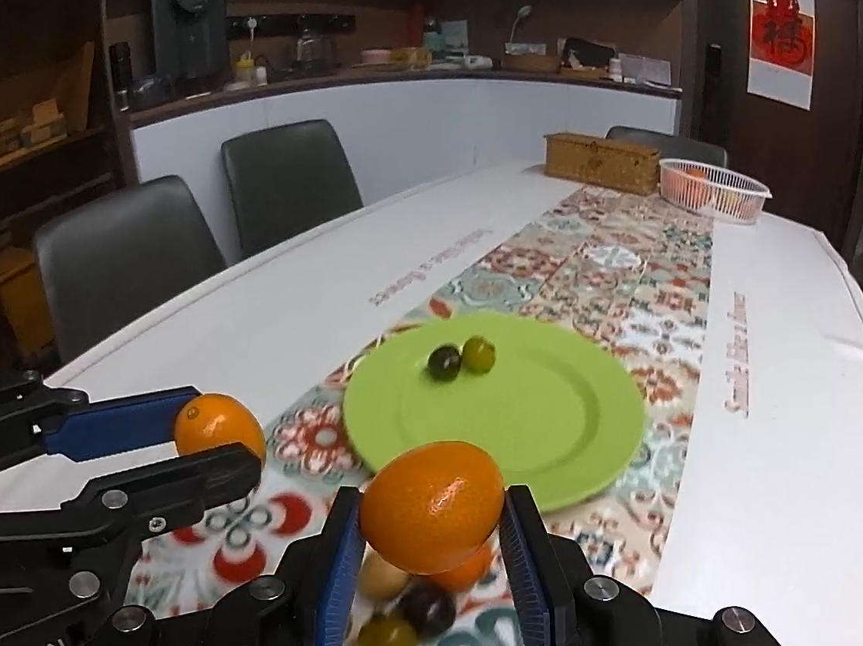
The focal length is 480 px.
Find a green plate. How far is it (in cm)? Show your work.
Pixel: (556, 412)
Endpoints: (354, 371), (641, 440)
Span in pixels = sqrt((641 - 354)**2 + (440 - 371)**2) = 295 px
True span ~ 22.1 cm
Distance from the camera = focal length * true span / span in pixels = 480 * 22.1 / 295 = 36.0 cm
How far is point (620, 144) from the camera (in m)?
0.927
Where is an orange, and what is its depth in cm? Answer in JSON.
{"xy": [432, 506], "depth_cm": 10.7}
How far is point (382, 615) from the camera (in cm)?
20.6
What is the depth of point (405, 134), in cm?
157.3
